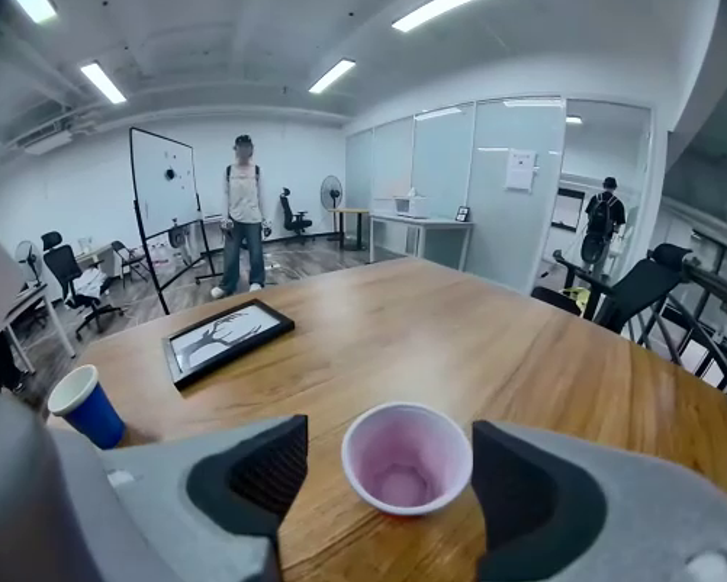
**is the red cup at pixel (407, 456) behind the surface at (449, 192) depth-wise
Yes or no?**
No.

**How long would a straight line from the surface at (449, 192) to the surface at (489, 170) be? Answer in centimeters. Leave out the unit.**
68.5

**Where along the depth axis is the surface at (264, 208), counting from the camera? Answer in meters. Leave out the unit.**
2.321

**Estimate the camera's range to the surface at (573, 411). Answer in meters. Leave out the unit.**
0.175

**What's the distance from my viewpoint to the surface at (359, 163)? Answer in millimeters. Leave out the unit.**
4566

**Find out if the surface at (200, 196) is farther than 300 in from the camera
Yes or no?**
No.

